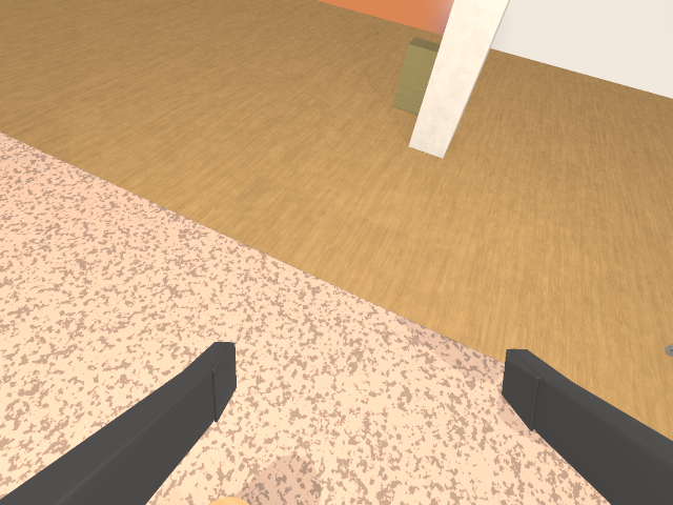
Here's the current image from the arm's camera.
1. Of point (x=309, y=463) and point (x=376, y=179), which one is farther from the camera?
point (x=376, y=179)
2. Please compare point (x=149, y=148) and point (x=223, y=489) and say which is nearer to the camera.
point (x=223, y=489)
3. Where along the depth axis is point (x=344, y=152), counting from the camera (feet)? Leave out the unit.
6.8
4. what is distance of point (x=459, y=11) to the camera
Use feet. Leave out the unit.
5.3
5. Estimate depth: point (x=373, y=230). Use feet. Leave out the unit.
5.4
